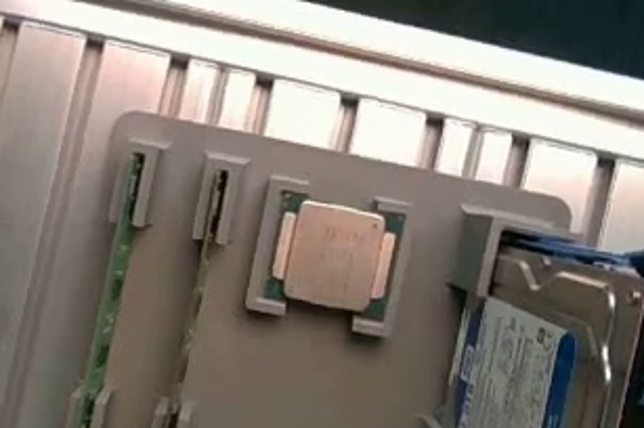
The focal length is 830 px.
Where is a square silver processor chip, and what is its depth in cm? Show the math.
Pixel: (332, 254)
Edge pixels: (319, 305), (339, 206)
Apparent size = √((339 − 319)² + (305 − 206)²) = 101 px
True size ≈ 4.3 cm
Distance from the camera = focal length × true size ÷ apparent size = 830 × 4.3 ÷ 101 = 35.3 cm
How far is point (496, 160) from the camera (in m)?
0.377
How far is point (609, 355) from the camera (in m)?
0.231
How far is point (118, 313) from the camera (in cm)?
37.1
